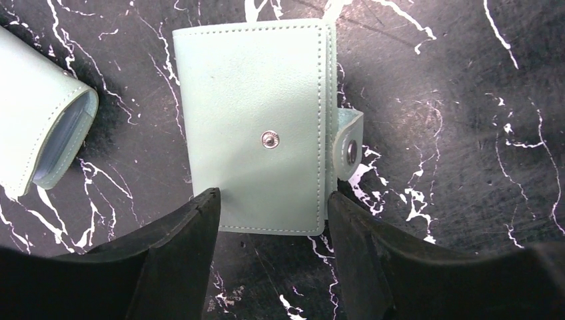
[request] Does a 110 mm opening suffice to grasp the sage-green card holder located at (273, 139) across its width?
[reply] yes
